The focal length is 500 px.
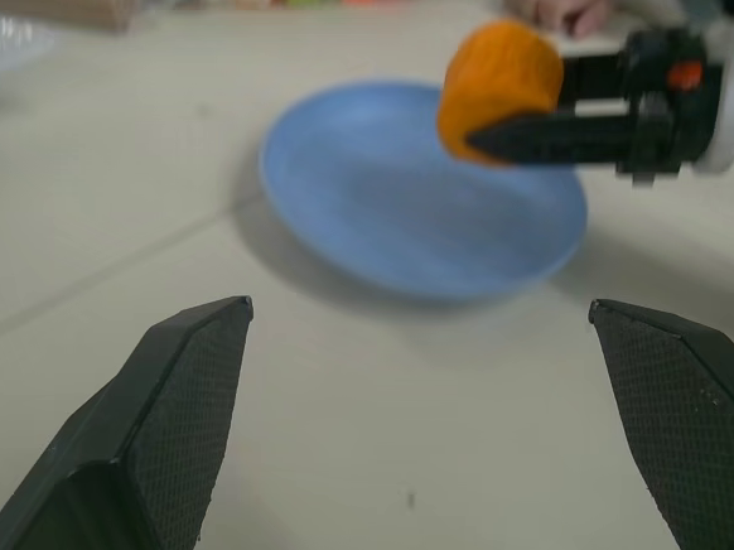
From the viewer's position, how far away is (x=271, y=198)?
257mm

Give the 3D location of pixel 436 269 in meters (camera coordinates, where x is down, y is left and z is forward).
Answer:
(-0.003, -0.035, 0.251)

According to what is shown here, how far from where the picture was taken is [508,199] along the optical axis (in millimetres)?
301

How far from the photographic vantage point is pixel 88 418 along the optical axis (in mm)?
62

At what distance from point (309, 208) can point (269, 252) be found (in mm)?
35

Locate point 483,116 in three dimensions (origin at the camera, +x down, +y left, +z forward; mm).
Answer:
(-70, -52, 219)

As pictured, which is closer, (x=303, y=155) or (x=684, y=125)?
(x=684, y=125)

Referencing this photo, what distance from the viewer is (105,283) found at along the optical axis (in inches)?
9.65

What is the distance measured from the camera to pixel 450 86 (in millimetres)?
224

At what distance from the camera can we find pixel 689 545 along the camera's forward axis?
0.230 feet

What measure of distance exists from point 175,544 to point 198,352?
0.086 feet

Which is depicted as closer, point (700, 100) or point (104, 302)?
point (700, 100)

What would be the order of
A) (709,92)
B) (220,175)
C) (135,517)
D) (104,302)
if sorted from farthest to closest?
(220,175)
(104,302)
(709,92)
(135,517)

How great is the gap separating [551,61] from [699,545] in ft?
0.69

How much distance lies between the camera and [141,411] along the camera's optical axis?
6.2 cm

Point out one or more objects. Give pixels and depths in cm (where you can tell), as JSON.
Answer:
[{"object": "fruit", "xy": [501, 78], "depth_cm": 20.9}, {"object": "plate", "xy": [378, 186]}]

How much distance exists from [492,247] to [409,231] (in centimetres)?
4.6

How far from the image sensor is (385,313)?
0.25 metres
